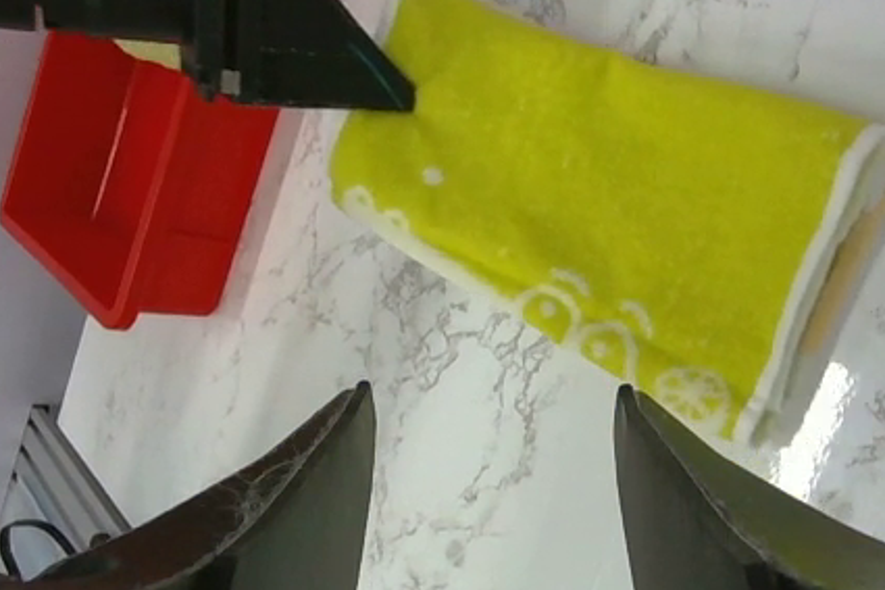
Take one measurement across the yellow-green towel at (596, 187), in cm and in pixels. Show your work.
True span ≈ 12.3 cm
Opposite edges: (535, 324), (650, 67)
Span in pixels = √((650 - 535)² + (324 - 67)²) = 282 px
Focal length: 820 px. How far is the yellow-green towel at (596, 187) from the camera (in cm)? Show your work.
Depth = focal length × true span / span in pixels = 820 × 12.3 / 282 = 35.8 cm
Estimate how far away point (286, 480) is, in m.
0.100
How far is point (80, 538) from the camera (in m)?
0.698
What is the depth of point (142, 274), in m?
0.532
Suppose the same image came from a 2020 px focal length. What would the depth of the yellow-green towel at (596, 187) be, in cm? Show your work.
Depth = focal length × true span / span in pixels = 2020 × 12.3 / 282 = 88.1 cm
